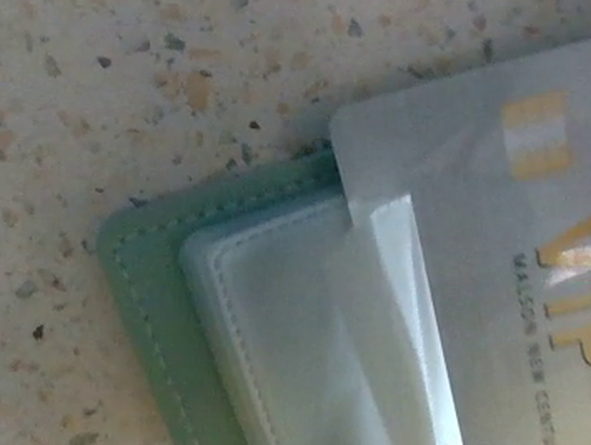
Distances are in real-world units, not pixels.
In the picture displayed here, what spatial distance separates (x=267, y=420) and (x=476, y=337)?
39 mm

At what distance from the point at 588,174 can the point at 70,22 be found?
0.247 ft

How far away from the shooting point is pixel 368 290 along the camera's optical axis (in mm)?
98

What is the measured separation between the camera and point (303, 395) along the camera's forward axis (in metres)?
0.11

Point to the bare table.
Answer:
[47,55]

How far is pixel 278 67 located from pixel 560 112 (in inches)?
1.59

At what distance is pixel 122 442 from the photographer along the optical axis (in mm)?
108

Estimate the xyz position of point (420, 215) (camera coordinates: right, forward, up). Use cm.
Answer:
(1.8, 9.2, 0.1)

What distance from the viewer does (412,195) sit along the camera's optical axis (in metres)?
0.09

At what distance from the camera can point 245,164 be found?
99mm

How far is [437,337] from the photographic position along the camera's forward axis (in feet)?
0.32

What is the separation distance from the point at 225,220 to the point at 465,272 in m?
0.04

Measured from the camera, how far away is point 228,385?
0.11m

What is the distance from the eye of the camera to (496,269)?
0.09m

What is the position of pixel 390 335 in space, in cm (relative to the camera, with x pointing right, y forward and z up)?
(1.5, 9.8, -1.7)
